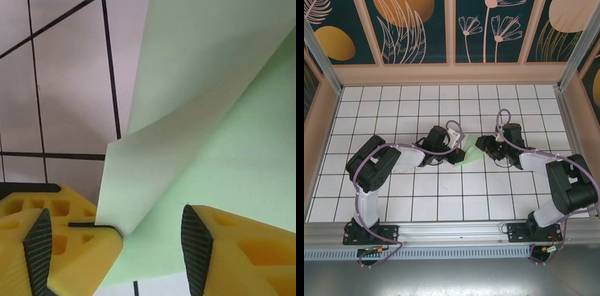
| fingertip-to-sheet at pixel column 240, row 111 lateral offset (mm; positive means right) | +50 |
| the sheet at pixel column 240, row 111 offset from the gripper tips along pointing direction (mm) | 46 |
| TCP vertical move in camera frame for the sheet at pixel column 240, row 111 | up |
